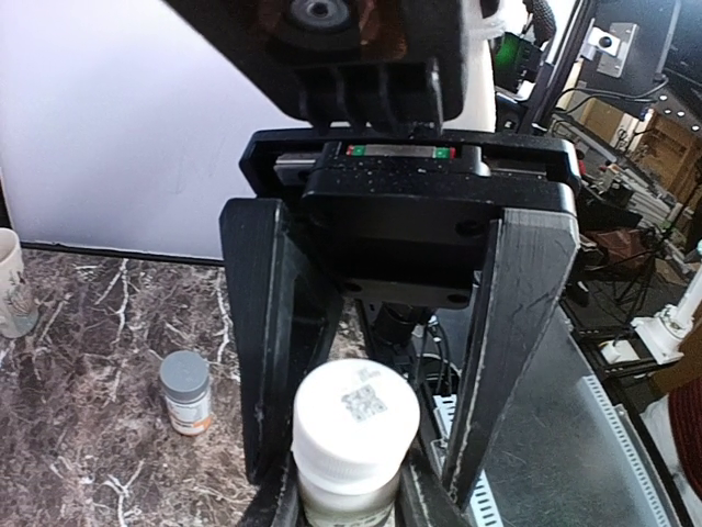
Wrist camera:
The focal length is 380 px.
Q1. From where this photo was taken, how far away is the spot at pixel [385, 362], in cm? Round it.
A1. 56 cm.

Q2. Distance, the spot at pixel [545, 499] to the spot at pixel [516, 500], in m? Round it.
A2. 0.06 m.

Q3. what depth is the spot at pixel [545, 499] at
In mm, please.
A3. 419 mm.

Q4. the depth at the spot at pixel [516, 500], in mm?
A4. 414 mm.

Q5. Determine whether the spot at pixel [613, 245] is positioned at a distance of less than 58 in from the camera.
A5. No.

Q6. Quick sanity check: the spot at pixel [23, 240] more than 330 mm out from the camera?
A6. Yes.

